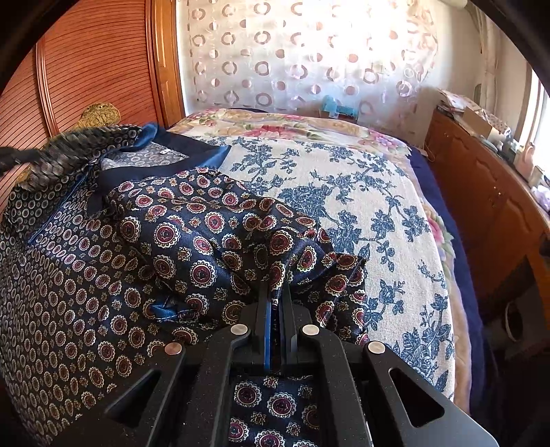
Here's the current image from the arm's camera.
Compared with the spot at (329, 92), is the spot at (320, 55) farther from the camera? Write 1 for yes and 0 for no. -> 0
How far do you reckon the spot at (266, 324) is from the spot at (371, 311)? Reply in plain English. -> Straight-line distance, the spot at (266, 324) to the spot at (371, 311): 0.3 feet.
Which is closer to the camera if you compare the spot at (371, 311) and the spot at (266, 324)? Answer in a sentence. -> Of the spot at (371, 311) and the spot at (266, 324), the lower depth value goes to the spot at (266, 324).
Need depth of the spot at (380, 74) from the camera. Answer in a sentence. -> The spot at (380, 74) appears at a camera distance of 4.1 feet.
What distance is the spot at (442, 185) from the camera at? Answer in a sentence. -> The spot at (442, 185) is at a depth of 4.3 feet.
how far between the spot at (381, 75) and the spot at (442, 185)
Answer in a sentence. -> A straight line from the spot at (381, 75) to the spot at (442, 185) would be 3.5 feet long.
